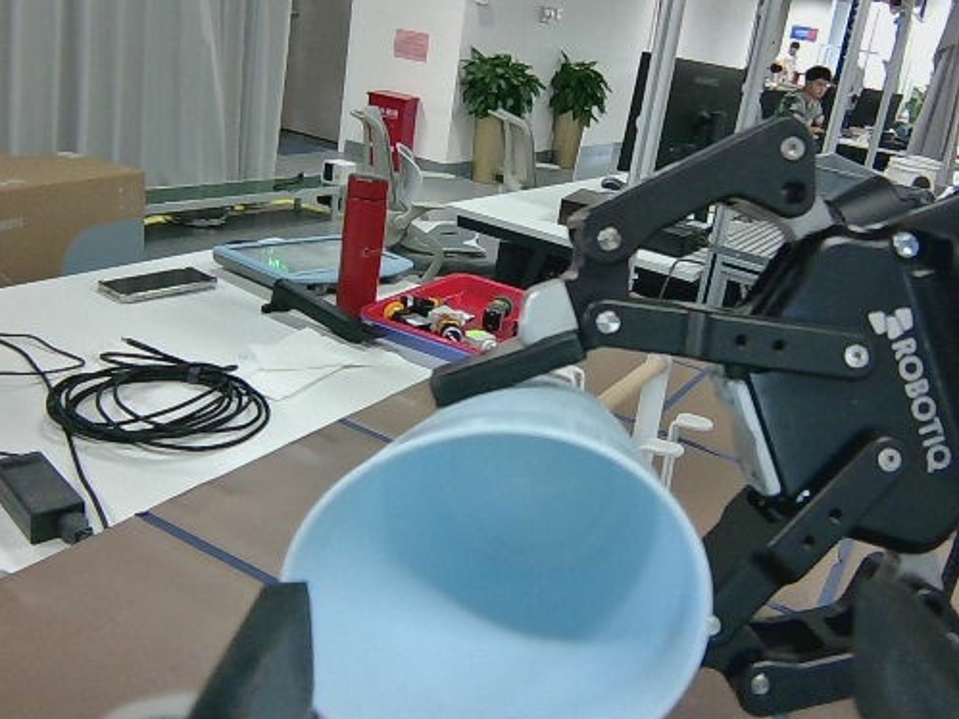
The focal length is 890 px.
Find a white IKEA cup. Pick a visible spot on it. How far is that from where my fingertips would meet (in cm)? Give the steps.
Where the fingertips would meet: pixel (592, 598), depth ≈ 16.0 cm
White IKEA cup: pixel (508, 573), depth ≈ 21.5 cm
Forward = object depth - fingertip depth = 21.5 - 16.0 = 5.5 cm
Right of the fingertips ≈ -1.6 cm
Down from the fingertips ≈ 1.4 cm
Distance = √(forward² + right² + down²) = √(5.5² + (-1.6)² + 1.4²) = 5.9 cm
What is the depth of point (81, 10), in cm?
370.3
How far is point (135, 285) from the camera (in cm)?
135.4
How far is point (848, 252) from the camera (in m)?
0.23
